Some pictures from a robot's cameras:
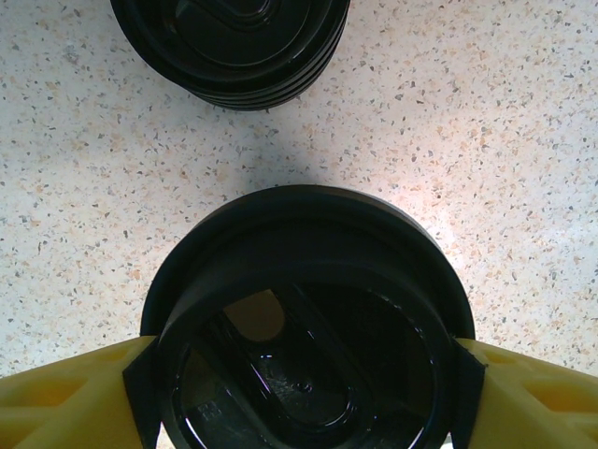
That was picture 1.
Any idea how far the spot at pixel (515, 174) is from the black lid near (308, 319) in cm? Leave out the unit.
18.2
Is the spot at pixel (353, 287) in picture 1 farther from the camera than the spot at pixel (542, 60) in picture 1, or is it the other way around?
spot at pixel (542, 60) in picture 1
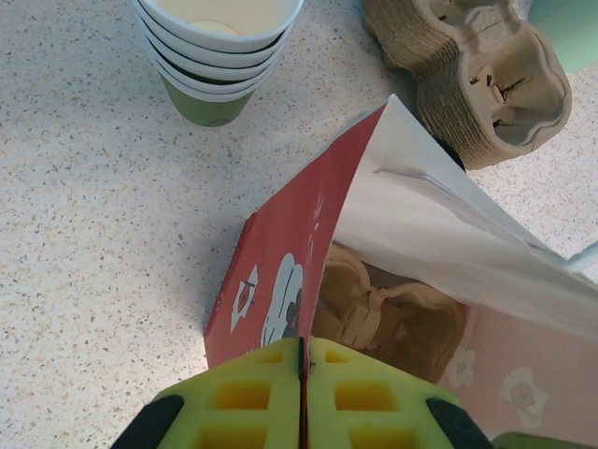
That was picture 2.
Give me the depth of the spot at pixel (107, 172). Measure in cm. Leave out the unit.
30.3
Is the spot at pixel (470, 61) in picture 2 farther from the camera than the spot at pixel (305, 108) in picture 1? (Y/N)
Y
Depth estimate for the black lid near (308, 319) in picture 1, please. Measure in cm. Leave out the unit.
8.8
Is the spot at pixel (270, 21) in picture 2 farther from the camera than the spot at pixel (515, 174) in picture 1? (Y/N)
N
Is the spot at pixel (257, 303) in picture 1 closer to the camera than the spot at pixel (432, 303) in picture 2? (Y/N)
Y
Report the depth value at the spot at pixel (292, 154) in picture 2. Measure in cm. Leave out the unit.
34.7
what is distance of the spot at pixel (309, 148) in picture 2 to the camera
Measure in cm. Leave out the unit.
35.2
